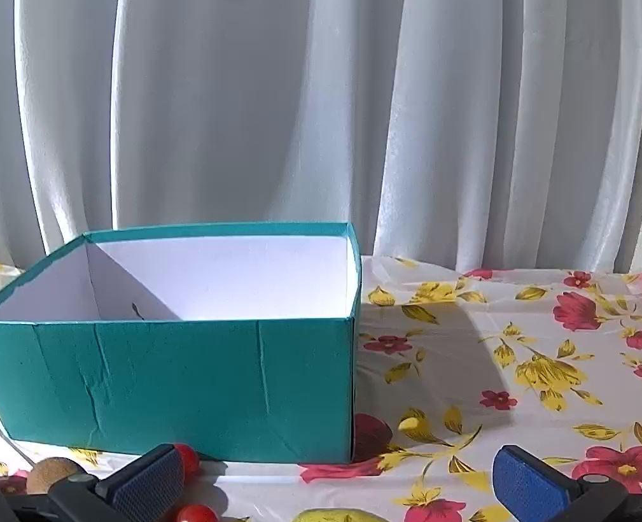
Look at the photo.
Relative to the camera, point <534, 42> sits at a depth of 0.524 meters.
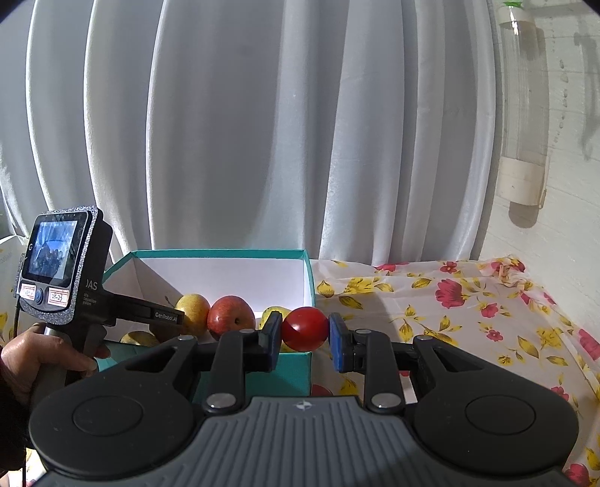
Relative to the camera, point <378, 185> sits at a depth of 0.518 meters.
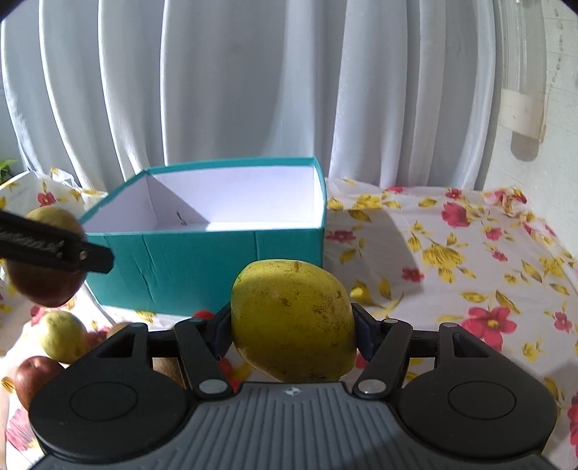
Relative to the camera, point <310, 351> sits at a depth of 0.098 meters.
